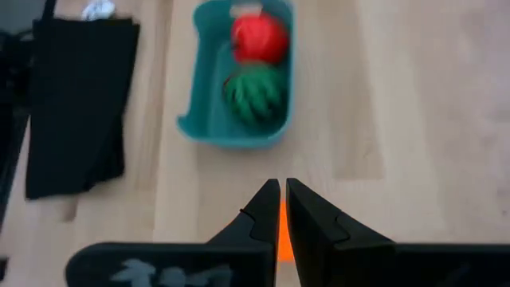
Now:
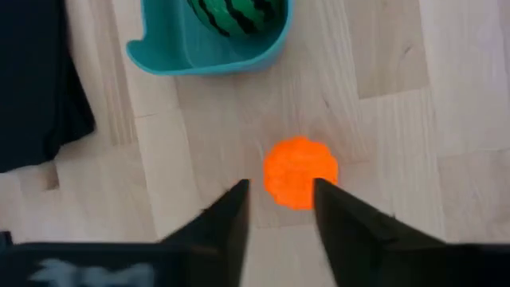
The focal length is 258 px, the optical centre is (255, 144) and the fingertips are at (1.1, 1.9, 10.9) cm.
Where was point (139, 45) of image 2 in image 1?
[184, 118]
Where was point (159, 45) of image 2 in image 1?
[195, 120]
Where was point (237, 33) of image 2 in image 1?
[251, 121]
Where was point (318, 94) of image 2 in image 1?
[304, 172]
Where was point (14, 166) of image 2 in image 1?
[47, 194]
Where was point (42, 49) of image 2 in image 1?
[106, 109]
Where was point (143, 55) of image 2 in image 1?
[185, 126]
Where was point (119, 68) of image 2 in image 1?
[157, 131]
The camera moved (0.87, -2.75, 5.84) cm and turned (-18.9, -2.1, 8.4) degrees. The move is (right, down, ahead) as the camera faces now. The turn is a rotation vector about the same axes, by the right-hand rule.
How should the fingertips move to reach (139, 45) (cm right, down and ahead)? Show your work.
Same point in image 1: (184, 118)
Lens distortion: small
Corrected for the turn = (184, 118) rotated by (18.9, 2.1, -8.4) degrees = (179, 38)
Parallax in x = 179 - 139 = 40 px
Pixels from centre = 179 - 255 = -76 px
Depth = (focal length · move right - pixels from centre · move ahead) / parallax = (258 · 0.87 - (-76) · 5.84) / 40 = (224.46 - (-443.84)) / 40 = 668.3 / 40 = 16.7 cm
Right of the camera = (x - centre x) · depth / focal length = (139 - 255) · 16.7 / 258 = -7.5 cm
Down from the camera = (y - centre y) · depth / focal length = (45 - 144) · 16.7 / 258 = -6.4 cm
From the fingertips = (right, down, depth) - fingertips = (-7.5, -6.4, 16.7) - (1.1, 1.9, 10.9) = (-8.6, -8.3, 5.8) cm
Between the fingers? no
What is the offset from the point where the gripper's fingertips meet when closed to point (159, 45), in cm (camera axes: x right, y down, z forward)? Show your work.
Same point in image 1: (195, 120)
Lens distortion: small
Corrected for the turn = (195, 120) rotated by (18.9, 2.1, -8.4) degrees = (191, 38)
Parallax in x = 191 - 159 = 32 px
Pixels from centre = 191 - 255 = -64 px
Depth = (focal length · move right - pixels from centre · move ahead) / parallax = (258 · 0.87 - (-64) · 5.84) / 32 = (224.46 - (-373.76)) / 32 = 598.22 / 32 = 18.7 cm
Right of the camera = (x - centre x) · depth / focal length = (159 - 255) · 18.7 / 258 = -7.0 cm
Down from the camera = (y - centre y) · depth / focal length = (45 - 144) · 18.7 / 258 = -7.2 cm
From the fingertips = (right, down, depth) - fingertips = (-7.0, -7.2, 18.7) - (1.1, 1.9, 10.9) = (-8.1, -9.1, 7.8) cm
Between the fingers? no
